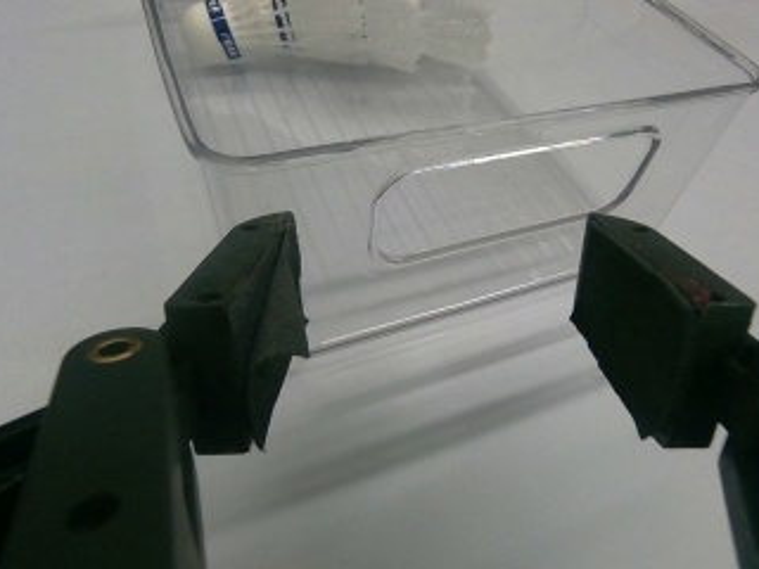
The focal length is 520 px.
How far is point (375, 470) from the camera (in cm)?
14.0
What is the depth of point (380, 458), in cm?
14.2
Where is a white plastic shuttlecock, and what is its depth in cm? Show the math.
Pixel: (383, 32)
Edges: (183, 35), (489, 35)
Span in pixels = 489 − 183 = 306 px
True span ≈ 15.6 cm
Depth = focal length × true span ÷ span in pixels = 520 × 15.6 ÷ 306 = 26.5 cm
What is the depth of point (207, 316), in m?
0.072
